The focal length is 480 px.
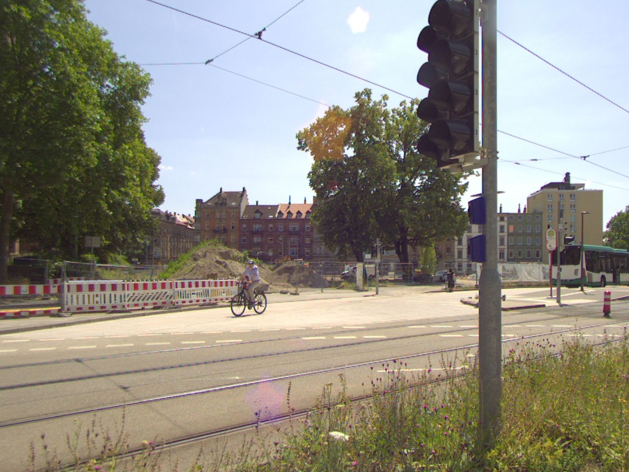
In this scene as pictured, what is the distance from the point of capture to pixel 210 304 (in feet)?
66.4

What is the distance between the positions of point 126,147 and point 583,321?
26557 mm

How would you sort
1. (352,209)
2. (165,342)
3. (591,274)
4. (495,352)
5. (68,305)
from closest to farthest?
(495,352), (165,342), (68,305), (591,274), (352,209)

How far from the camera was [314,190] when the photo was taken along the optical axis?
5535cm

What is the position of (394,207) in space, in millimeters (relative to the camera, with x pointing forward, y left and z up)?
(54075, -9039, 3055)

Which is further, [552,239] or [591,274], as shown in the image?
[591,274]

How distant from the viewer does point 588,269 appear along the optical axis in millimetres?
34961

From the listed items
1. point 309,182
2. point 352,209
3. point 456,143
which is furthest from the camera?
point 309,182

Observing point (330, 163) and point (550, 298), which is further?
point (330, 163)

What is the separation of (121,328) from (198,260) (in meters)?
27.6

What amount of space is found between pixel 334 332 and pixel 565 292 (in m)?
19.4

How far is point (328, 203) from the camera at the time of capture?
56.2m

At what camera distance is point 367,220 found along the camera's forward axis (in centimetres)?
5100

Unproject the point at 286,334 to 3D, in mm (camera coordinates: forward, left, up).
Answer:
(10251, 602, -2052)

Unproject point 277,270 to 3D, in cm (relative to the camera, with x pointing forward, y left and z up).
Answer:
(4294, 336, -300)

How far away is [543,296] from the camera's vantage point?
22.9m

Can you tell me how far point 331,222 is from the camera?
5257 cm

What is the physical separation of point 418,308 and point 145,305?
11.1 meters

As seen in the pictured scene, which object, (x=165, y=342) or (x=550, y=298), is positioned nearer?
(x=165, y=342)

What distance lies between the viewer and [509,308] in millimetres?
16890

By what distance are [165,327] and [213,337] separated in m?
2.38

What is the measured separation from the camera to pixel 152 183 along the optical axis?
4484 centimetres

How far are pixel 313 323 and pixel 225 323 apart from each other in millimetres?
2339
